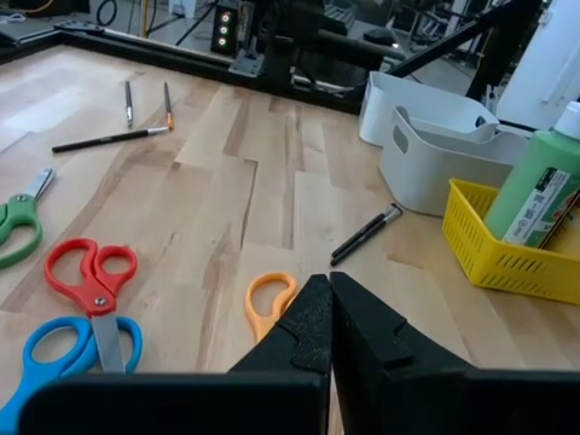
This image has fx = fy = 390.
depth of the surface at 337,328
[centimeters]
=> That's 8.5 cm.
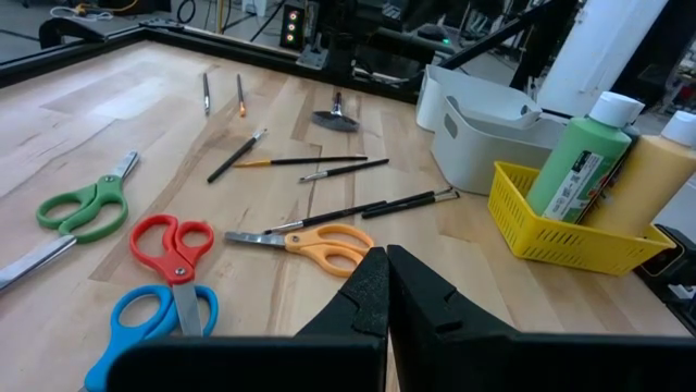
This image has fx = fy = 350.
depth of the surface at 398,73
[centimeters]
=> That's 109.5 cm.
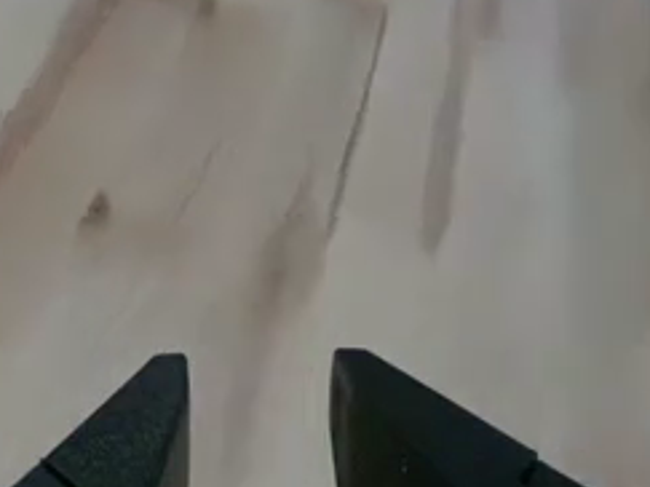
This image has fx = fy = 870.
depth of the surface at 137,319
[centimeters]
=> That's 28.1 cm.
